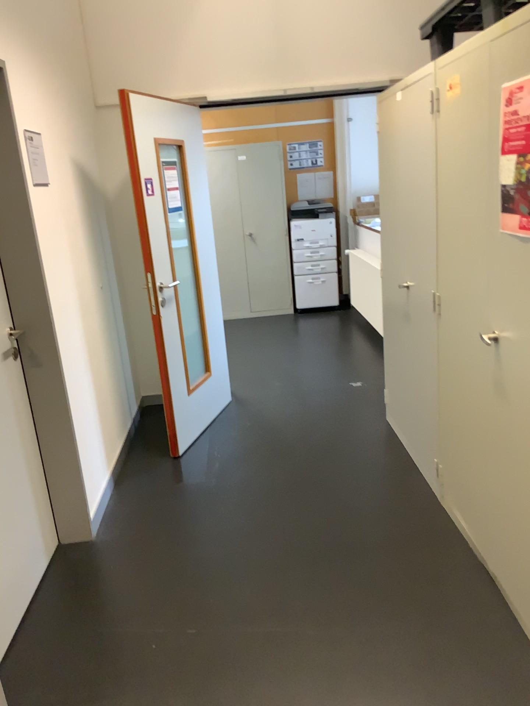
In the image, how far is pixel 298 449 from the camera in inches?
133

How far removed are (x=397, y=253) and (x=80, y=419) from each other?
1.77 metres

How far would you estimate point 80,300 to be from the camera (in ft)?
9.78

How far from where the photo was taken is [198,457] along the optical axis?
11.1 ft

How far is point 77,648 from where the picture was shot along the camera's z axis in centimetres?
204

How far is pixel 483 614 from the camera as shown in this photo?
203 centimetres

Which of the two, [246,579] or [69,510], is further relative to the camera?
[69,510]

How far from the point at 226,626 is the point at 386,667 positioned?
568mm

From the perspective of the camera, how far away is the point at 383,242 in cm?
308

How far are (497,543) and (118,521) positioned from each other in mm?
1692

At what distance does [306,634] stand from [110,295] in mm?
2424

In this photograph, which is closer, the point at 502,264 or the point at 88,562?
the point at 502,264

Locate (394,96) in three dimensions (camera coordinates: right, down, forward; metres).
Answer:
(0.60, -1.13, 2.67)

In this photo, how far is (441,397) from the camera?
2.53 meters

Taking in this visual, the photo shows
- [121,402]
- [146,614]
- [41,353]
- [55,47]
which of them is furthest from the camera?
[121,402]

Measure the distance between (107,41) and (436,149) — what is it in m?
2.42

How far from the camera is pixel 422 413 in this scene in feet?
9.22

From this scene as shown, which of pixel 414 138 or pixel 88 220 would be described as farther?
pixel 88 220

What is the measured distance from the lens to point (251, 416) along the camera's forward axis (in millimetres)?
3889

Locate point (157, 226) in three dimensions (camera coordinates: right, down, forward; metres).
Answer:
(-0.57, -0.63, 3.12)

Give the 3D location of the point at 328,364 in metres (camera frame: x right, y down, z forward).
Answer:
(0.54, 0.16, 4.91)

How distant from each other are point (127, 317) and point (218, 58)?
1.76 metres

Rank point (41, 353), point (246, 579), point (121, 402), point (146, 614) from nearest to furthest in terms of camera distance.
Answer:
point (146, 614), point (246, 579), point (41, 353), point (121, 402)
